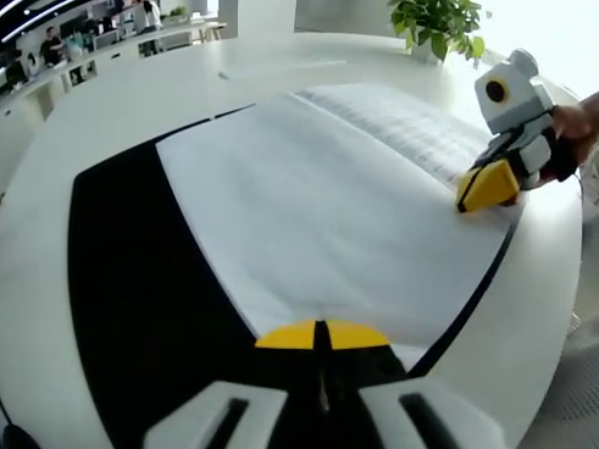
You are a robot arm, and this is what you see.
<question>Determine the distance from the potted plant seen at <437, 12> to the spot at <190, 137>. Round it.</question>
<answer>83 centimetres or so.</answer>
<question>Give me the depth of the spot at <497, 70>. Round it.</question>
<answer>That's 15 centimetres.</answer>
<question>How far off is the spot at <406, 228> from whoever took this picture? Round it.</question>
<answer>Estimated at 17 centimetres.</answer>
